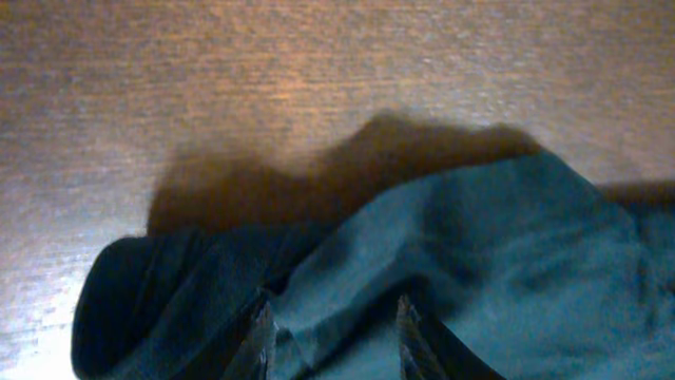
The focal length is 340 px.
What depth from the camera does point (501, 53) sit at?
0.11 m

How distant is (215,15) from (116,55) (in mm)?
30

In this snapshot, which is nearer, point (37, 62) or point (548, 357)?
point (37, 62)

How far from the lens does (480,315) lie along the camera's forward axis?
115mm

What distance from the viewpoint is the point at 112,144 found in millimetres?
101

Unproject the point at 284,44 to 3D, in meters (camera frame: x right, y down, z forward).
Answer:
(-0.016, -0.043, 0.100)

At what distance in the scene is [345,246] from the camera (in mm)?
113

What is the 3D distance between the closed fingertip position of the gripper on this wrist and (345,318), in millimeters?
27

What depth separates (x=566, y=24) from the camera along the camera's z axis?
112 mm

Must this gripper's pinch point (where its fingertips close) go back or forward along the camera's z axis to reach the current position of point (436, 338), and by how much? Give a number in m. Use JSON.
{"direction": "back", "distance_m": 0.027}

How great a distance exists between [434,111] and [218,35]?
0.231ft

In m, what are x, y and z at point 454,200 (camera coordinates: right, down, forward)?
(0.040, 0.003, 0.118)

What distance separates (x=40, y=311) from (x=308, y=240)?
0.311 feet

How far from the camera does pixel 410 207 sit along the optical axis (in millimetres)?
117

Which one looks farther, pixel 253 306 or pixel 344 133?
pixel 344 133

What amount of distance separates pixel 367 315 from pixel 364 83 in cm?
7.8

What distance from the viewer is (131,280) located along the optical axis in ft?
0.29

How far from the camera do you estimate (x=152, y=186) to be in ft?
0.35

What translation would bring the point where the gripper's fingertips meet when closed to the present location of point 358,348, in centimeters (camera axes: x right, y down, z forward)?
(0.8, 2.1, 2.4)

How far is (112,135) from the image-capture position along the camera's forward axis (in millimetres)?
100

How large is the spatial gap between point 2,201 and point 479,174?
151 mm

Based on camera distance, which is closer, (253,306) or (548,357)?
(253,306)

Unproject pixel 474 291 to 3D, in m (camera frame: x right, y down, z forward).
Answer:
(0.045, 0.034, 0.115)

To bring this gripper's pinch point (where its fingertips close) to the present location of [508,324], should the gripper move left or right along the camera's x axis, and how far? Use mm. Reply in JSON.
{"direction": "right", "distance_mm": 60}

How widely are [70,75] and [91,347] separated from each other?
0.07m
